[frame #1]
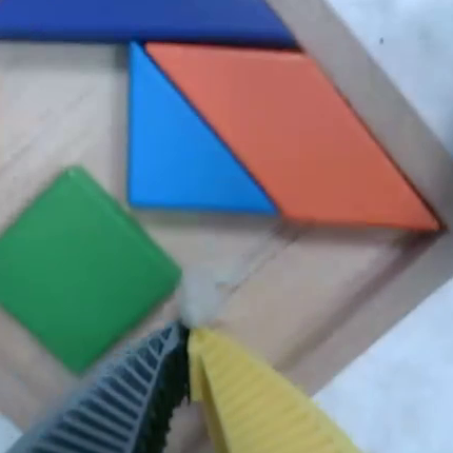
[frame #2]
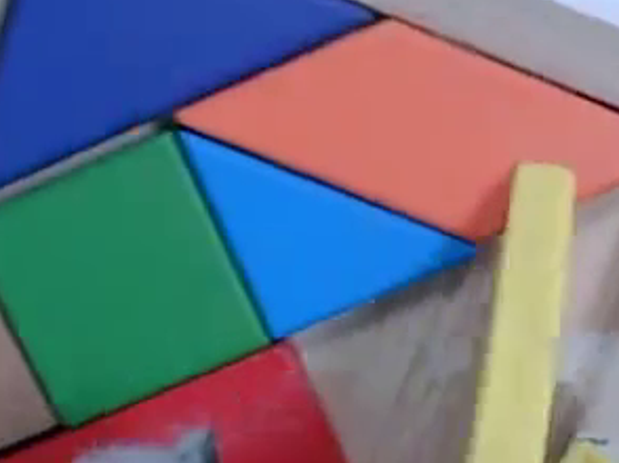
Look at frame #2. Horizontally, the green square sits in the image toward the left.
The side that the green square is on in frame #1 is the left.
